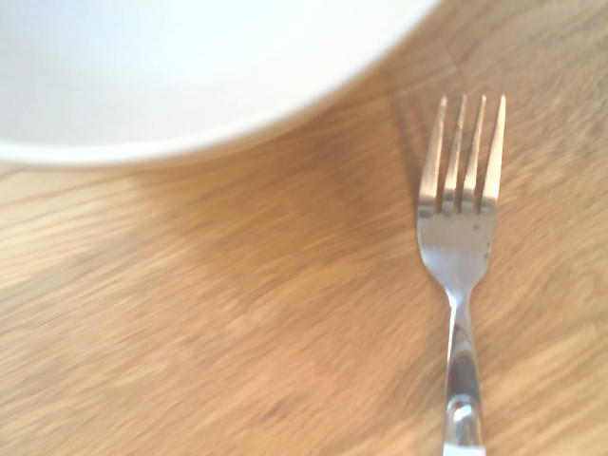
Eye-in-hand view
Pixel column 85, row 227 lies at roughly 18.7 cm from the camera.
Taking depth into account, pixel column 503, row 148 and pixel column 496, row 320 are 5.7 cm apart.
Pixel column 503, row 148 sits 19.4 cm from the camera.
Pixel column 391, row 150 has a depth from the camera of 19.2 cm.
